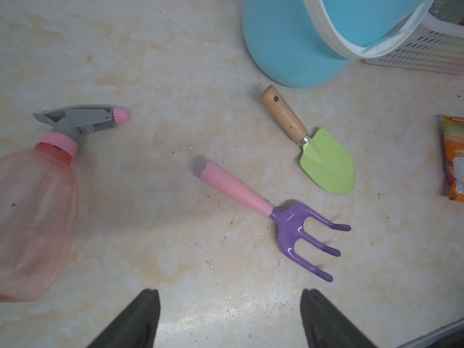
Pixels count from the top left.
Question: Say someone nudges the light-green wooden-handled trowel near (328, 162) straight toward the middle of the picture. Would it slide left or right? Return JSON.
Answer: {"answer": "left"}

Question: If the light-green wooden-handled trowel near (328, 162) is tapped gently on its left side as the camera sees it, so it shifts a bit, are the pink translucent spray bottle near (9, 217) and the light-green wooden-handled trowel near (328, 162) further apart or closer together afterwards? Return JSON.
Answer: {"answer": "further apart"}

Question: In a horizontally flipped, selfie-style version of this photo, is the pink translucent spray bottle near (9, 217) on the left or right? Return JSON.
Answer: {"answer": "right"}

